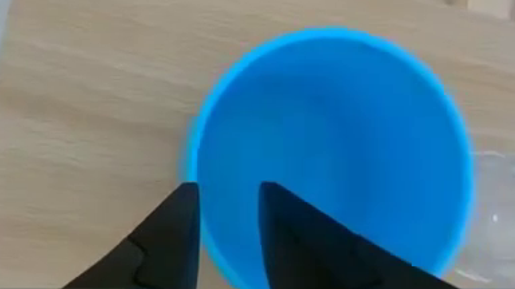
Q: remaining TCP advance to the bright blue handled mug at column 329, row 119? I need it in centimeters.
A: About 8.7 centimeters.
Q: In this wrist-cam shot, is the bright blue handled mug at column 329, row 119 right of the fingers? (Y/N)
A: Y.
